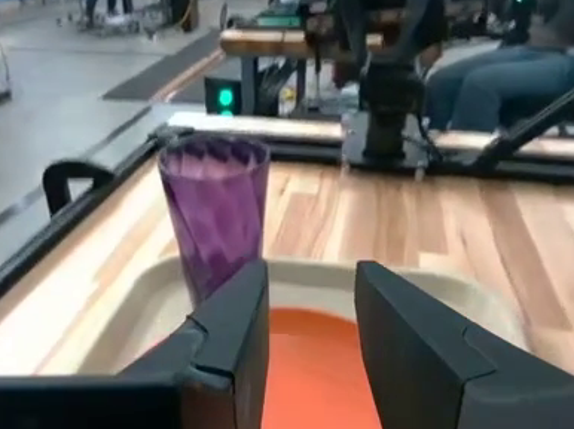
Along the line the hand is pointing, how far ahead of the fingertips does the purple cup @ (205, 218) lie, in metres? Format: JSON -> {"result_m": 0.245}
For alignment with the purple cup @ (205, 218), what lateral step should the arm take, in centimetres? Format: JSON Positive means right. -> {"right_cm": -6.7}
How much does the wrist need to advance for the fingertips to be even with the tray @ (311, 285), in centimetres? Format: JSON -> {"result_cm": 32.7}
